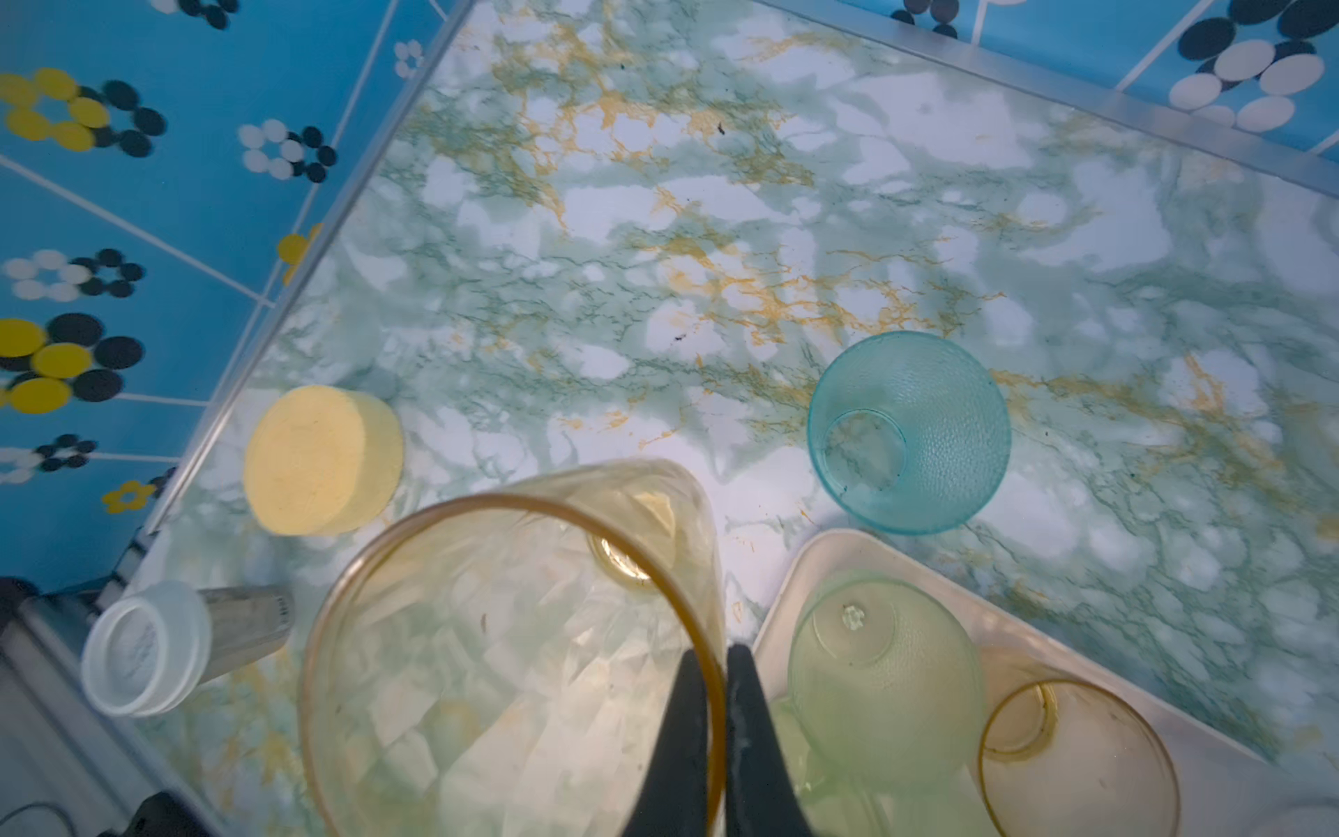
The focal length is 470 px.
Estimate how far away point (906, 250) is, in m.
0.321
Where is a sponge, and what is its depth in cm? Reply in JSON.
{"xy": [328, 443], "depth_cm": 33.7}
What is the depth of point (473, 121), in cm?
40.5
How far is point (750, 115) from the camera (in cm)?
35.8
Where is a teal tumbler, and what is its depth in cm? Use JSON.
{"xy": [909, 416], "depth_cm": 19.8}
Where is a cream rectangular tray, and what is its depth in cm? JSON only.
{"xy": [1238, 792], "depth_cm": 23.8}
